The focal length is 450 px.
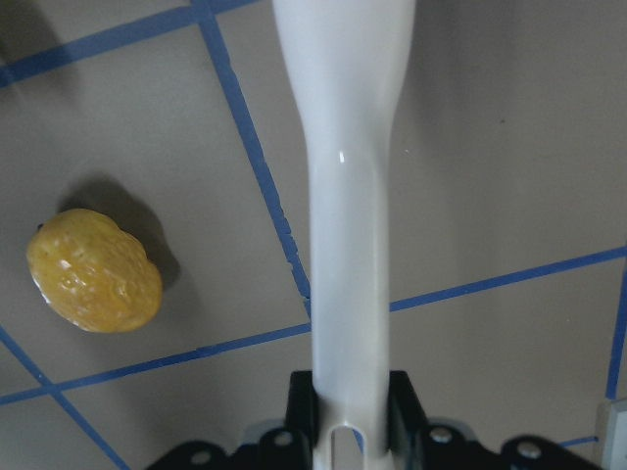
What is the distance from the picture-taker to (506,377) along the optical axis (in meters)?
0.414

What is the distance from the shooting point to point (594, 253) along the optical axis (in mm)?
341

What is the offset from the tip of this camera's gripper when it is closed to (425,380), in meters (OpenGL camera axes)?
(0.085, -0.074, -0.250)

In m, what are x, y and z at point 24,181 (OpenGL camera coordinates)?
(-0.187, 0.032, -0.285)

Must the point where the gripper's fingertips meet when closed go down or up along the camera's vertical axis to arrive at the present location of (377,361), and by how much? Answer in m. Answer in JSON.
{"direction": "up", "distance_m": 0.023}

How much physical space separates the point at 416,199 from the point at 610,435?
1.215 feet

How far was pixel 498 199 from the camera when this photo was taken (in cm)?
31.2

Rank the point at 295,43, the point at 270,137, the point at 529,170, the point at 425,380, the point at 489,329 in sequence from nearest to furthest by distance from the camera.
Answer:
1. the point at 295,43
2. the point at 270,137
3. the point at 529,170
4. the point at 489,329
5. the point at 425,380

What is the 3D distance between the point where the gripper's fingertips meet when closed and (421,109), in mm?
184

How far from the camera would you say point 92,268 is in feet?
0.871

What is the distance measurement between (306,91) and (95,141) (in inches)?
7.94

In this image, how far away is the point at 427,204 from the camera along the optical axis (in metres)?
0.311

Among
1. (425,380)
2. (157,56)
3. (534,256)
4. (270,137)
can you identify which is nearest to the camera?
(157,56)

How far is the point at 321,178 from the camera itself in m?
0.124

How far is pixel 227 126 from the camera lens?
0.898 feet

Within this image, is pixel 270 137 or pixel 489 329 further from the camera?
pixel 489 329

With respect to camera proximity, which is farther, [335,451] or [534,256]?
[534,256]

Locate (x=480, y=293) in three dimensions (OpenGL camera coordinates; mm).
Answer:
(127, -48, -357)

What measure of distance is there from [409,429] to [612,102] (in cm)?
25.9

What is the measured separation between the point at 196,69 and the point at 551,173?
23.6 centimetres

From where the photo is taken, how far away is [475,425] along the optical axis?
17.72 inches

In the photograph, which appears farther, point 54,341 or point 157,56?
point 54,341

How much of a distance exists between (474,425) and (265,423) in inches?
8.13

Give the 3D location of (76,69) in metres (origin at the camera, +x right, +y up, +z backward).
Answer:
(-0.135, 0.091, -0.250)

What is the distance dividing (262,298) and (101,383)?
0.559 ft

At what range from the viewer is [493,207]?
31.5 cm

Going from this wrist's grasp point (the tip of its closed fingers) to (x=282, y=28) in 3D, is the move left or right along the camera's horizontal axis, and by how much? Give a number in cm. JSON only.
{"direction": "left", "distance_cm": 2.1}
